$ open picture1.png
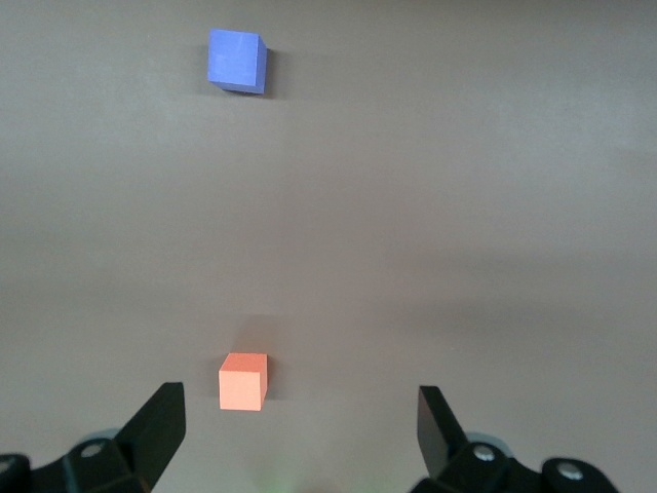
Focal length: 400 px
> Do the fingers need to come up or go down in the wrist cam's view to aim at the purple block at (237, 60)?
up
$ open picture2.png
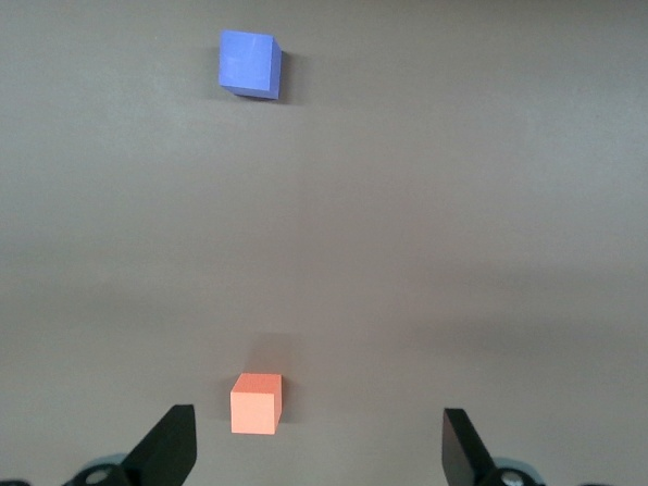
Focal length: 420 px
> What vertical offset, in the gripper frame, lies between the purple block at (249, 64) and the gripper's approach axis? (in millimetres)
up by 250
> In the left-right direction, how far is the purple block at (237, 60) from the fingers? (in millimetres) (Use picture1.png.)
left by 100
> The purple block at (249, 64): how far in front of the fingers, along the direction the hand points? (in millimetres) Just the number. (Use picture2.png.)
352
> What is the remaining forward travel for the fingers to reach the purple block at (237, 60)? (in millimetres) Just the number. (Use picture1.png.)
352
